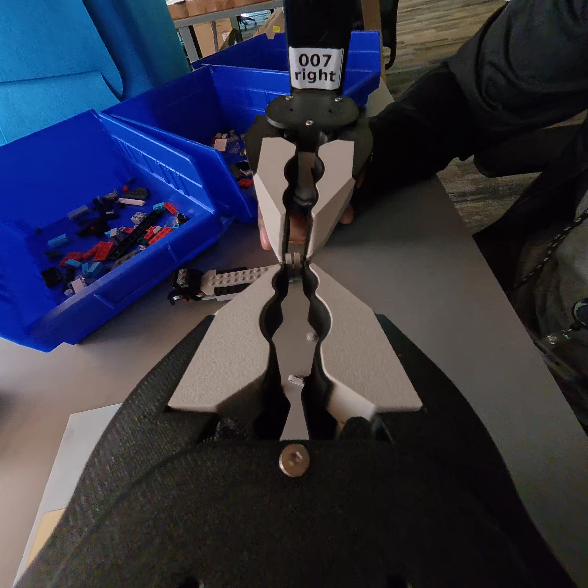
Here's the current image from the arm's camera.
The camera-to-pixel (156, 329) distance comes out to 25.3 centimeters.
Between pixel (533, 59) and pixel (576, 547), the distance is 39.9 centimeters.
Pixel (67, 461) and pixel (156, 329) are 11.7 centimeters apart.
